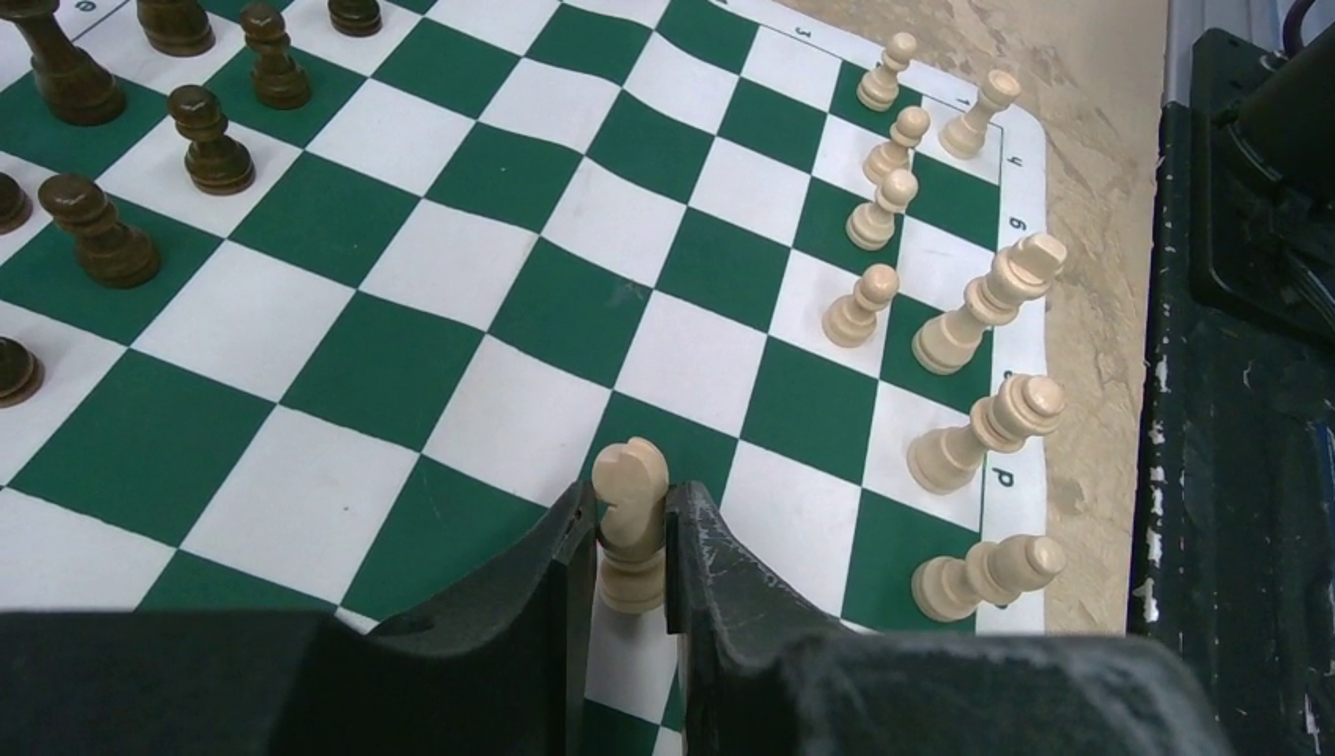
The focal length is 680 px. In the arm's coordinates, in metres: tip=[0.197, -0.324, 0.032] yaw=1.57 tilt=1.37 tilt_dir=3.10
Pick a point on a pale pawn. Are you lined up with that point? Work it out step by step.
Pale pawn: pixel (850, 315)
Spot straight below the gripper: (642, 499)
Error right in the image ≈ 0.063 m
Error up in the image ≈ 0.066 m
Image right, in the arm's axes = (cos(yaw), sin(yaw)) = (cos(1.57), sin(1.57)) = (0.001, 1.000)
Image up, in the arm's axes = (-sin(yaw), cos(yaw)) = (-1.000, 0.001)
Move = error right × image right + error up × image up = 0.063 × (0.001, 1.000) + 0.066 × (-1.000, 0.001) = (-0.066, 0.063) m
Target = tip + move = (0.197, -0.324) + (-0.066, 0.063) = (0.131, -0.261) m
Distance to move = √((-0.066)² + 0.063²) = 0.091 m
Lined up (within 0.02 m)? 0.091 ≥ 0.02, so no
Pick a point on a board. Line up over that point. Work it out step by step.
Board: pixel (526, 263)
Spot straight below the gripper: (642, 499)
Error right in the image ≈ -0.032 m
Error up in the image ≈ 0.075 m
Image right, in the arm's axes = (cos(yaw), sin(yaw)) = (cos(1.57), sin(1.57)) = (0.001, 1.000)
Image up, in the arm's axes = (-sin(yaw), cos(yaw)) = (-1.000, 0.001)
Move = error right × image right + error up × image up = -0.032 × (0.001, 1.000) + 0.075 × (-1.000, 0.001) = (-0.075, -0.032) m
Target = tip + move = (0.197, -0.324) + (-0.075, -0.032) = (0.122, -0.356) m
Distance to move = √((-0.075)² + (-0.032)²) = 0.082 m
Lined up to begin with (within 0.02 m)? 0.082 ≥ 0.02, so no
